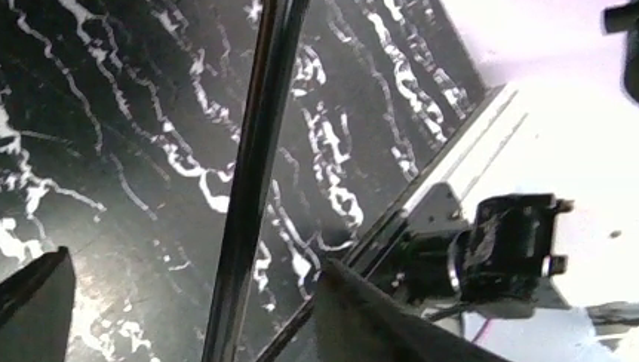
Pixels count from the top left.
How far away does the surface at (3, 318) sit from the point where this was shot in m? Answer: The depth of the surface at (3, 318) is 0.096 m.
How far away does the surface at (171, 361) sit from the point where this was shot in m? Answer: The depth of the surface at (171, 361) is 0.419 m.
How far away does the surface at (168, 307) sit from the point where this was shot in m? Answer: The depth of the surface at (168, 307) is 0.424 m.
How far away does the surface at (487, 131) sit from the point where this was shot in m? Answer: The depth of the surface at (487, 131) is 0.736 m.
